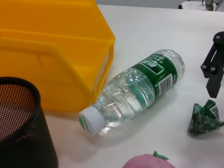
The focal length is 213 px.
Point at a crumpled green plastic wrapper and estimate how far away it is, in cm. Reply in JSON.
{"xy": [203, 119], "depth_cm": 26.3}
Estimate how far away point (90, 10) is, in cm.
32.5
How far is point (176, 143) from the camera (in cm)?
26.7
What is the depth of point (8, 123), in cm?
23.1
